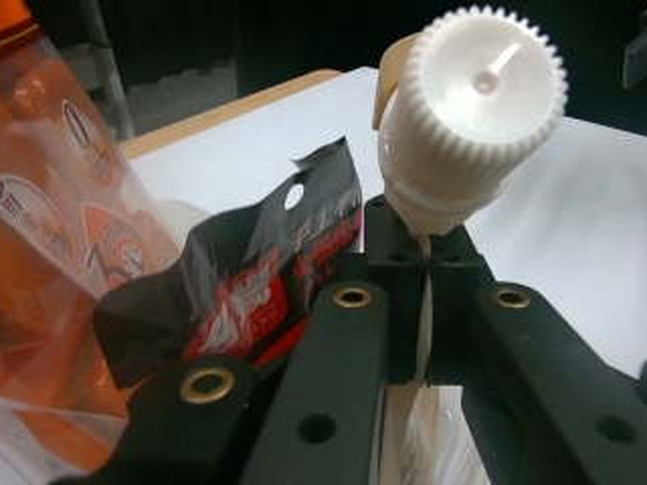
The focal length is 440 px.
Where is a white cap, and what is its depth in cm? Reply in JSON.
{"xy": [472, 95], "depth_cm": 7.2}
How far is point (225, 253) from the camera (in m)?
0.10
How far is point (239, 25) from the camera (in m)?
1.44
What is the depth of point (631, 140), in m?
0.55
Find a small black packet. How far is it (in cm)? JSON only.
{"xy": [249, 271], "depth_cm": 11.8}
